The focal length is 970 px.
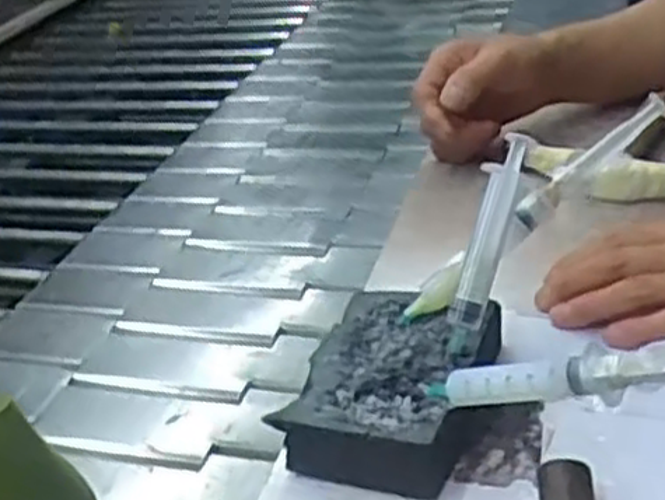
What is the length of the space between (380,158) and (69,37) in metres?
0.740

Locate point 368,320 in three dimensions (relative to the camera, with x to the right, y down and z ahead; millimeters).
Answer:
(20, 38, 524)

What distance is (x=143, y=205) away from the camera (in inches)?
35.38

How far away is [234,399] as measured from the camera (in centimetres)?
62.2

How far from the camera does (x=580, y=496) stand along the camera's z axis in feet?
1.360

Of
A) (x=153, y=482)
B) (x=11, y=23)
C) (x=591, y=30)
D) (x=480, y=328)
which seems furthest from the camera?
(x=11, y=23)

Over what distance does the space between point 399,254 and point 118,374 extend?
0.681ft

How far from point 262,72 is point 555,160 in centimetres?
58.5

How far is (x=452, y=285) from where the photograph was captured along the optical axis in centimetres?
51.5

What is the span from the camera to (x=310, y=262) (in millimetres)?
759

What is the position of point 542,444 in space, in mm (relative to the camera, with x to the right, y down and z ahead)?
(102, 95, 474)

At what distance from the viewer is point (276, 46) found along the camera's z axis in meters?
1.303

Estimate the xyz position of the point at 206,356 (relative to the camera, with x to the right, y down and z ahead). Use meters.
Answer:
(-0.088, 0.074, 0.671)

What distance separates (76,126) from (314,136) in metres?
0.310

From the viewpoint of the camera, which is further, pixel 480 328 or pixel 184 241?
pixel 184 241

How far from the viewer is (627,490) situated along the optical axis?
1.440 ft

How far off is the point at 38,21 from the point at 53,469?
1357 millimetres

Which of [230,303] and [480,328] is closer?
[480,328]

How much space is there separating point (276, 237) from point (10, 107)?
0.585 metres

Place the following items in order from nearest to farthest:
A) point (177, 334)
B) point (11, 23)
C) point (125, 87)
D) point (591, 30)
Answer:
point (177, 334) → point (591, 30) → point (125, 87) → point (11, 23)

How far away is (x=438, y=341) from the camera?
0.496m

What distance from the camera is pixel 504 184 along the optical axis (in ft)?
1.594

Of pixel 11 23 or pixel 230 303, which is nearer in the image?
pixel 230 303
